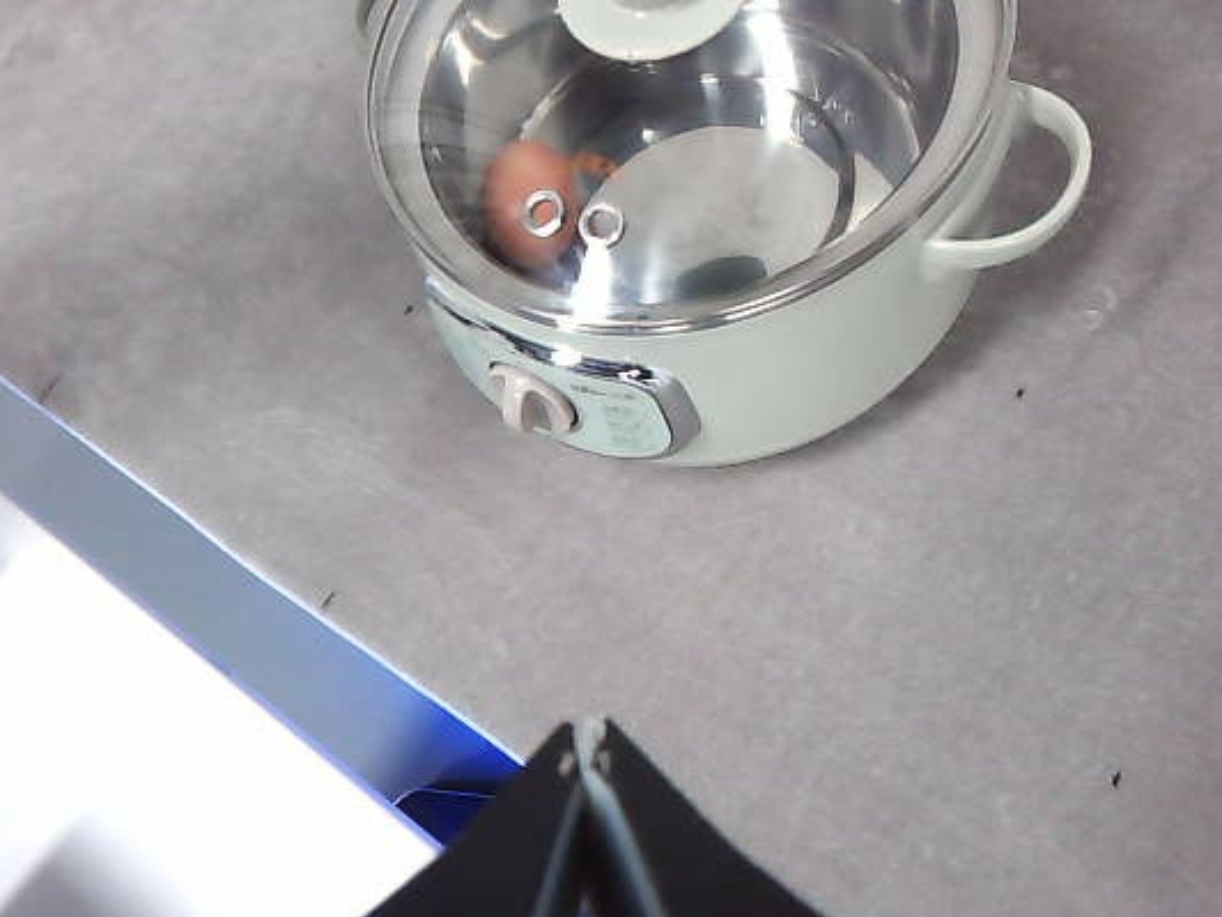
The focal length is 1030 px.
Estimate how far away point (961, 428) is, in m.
0.454
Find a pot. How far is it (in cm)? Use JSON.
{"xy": [754, 368], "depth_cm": 37.2}
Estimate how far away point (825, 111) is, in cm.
46.1
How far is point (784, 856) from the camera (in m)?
0.416
